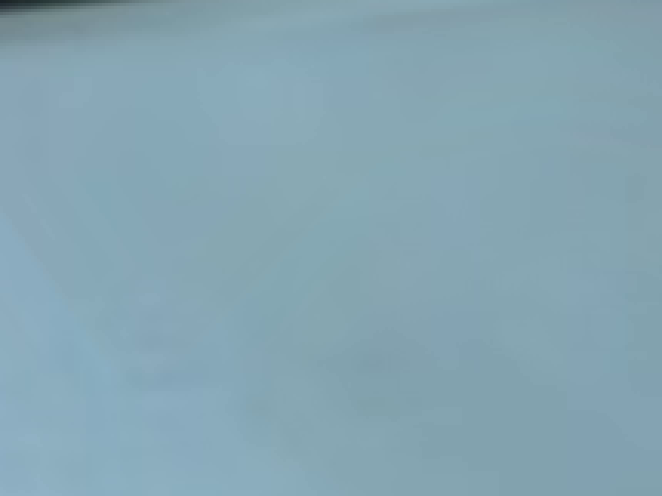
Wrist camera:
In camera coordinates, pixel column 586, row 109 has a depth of 58.4 centimeters.
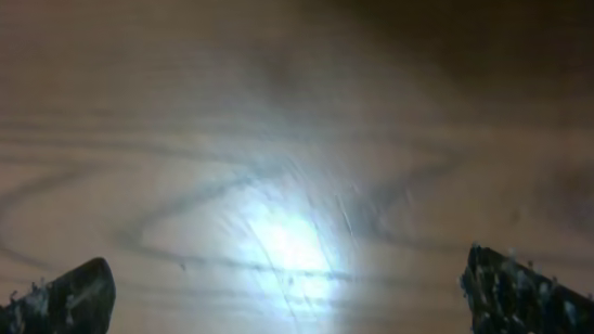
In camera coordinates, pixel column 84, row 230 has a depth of 20.5 centimeters.
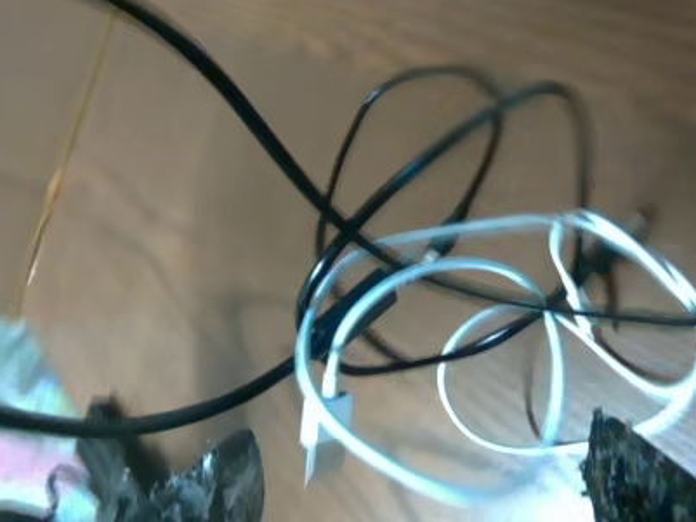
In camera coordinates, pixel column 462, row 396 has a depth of 30.1 centimeters.
